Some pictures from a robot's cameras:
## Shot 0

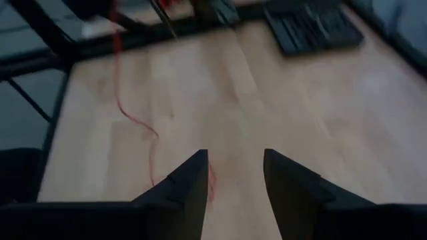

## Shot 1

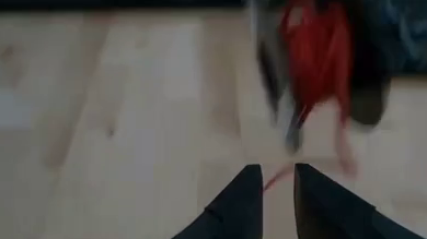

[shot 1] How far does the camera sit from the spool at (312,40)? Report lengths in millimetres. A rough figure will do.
155 mm.

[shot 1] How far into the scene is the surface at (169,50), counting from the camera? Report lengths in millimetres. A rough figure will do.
472 mm.

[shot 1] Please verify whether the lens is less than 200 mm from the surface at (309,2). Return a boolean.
True

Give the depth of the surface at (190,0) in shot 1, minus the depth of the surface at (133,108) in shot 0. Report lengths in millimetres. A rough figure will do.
87 mm.

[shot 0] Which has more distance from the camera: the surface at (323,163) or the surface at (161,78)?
The surface at (161,78).

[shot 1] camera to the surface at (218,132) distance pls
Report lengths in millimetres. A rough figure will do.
373 mm.

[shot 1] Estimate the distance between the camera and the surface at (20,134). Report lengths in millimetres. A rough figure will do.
380 mm.

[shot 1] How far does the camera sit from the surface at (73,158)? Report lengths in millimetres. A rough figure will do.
357 mm.

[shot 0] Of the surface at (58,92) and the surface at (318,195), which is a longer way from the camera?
The surface at (58,92).

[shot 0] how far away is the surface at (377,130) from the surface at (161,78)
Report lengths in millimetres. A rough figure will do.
426 mm.

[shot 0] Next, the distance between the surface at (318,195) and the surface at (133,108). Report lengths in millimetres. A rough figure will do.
433 mm.

